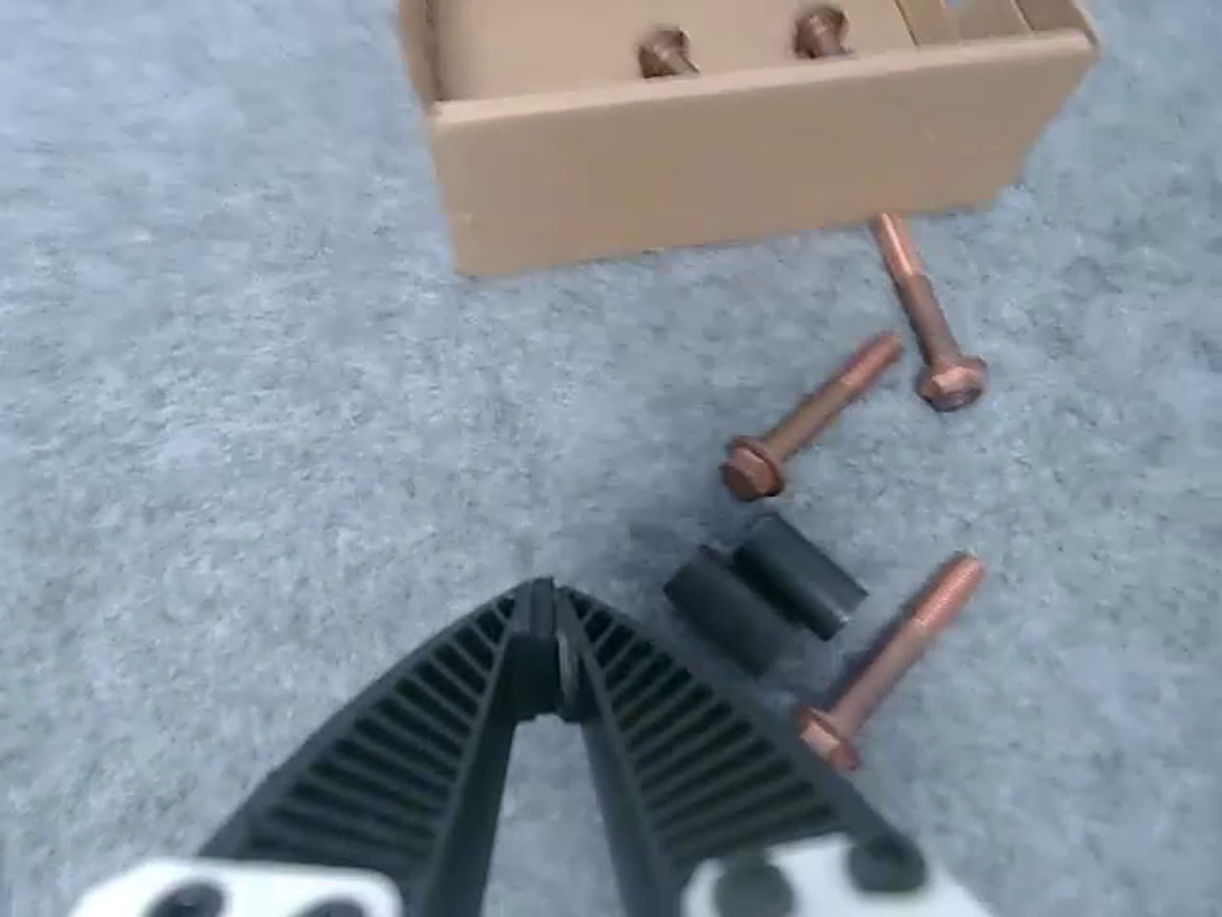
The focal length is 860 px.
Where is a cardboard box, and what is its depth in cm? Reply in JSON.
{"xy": [566, 157], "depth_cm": 24.3}
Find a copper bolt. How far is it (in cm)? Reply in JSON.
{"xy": [753, 472], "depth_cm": 24.2}
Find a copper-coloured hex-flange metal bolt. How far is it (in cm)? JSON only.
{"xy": [951, 381], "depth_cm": 25.7}
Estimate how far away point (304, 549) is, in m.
0.245
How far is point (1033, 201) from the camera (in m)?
0.306
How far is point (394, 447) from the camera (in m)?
0.259
